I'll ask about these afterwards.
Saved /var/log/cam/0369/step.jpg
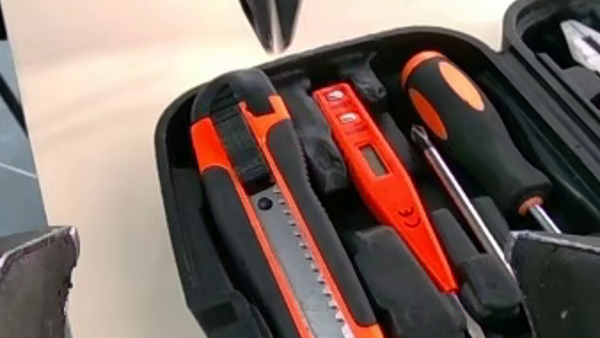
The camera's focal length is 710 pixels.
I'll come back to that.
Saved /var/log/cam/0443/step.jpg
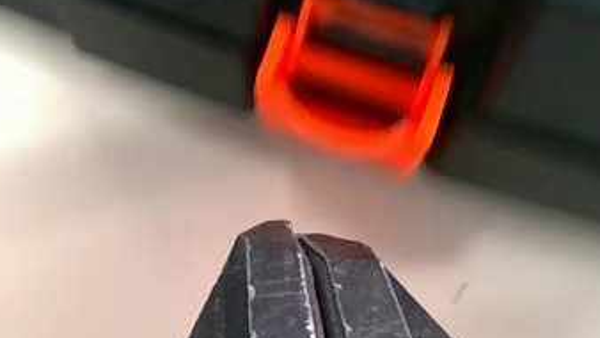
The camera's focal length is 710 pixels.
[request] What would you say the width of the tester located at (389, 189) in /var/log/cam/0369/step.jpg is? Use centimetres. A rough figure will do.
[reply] 2
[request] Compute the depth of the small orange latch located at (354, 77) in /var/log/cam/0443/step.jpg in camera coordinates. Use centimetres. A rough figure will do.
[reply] 11
